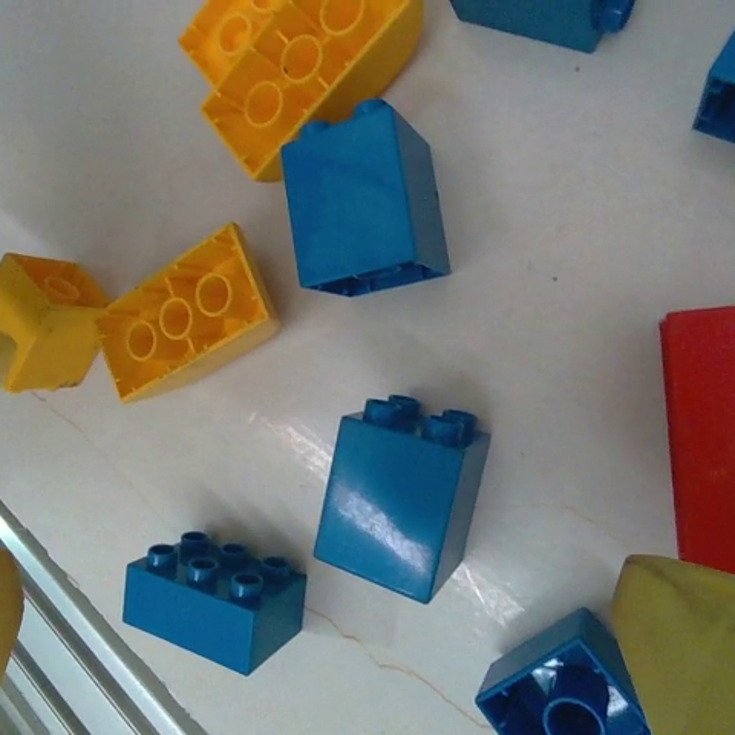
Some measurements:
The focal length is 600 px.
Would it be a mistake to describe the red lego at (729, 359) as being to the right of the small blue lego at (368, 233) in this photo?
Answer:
no
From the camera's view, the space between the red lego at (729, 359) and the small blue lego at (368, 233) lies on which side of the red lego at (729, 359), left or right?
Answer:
left
